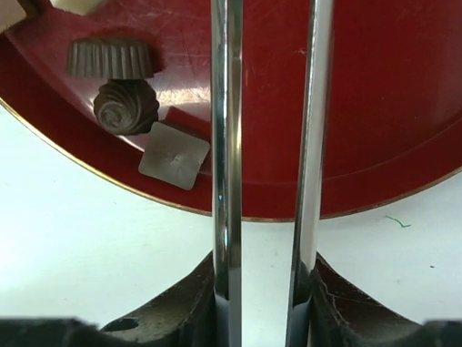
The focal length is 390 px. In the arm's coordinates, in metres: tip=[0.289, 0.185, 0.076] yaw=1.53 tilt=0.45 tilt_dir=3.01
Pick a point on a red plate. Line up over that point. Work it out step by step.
Red plate: pixel (457, 56)
Where the gripper would land: (259, 189)
Gap right in the picture ≈ 0.094 m
Gap up in the picture ≈ 0.064 m
Picture right, in the arm's axes = (cos(yaw), sin(yaw)) = (cos(1.53), sin(1.53)) = (0.041, 0.999)
Picture up, in the arm's axes = (-sin(yaw), cos(yaw)) = (-0.999, 0.041)
Move = gap right · picture right + gap up · picture up = 0.094 · (0.041, 0.999) + 0.064 · (-0.999, 0.041) = (-0.060, 0.097) m
Target = tip + move = (0.289, 0.185) + (-0.060, 0.097) = (0.229, 0.282) m
Length of the move = √((-0.060)² + 0.097²) = 0.114 m
Lined up to begin with (within 0.02 m)? 0.114 ≥ 0.02, so no
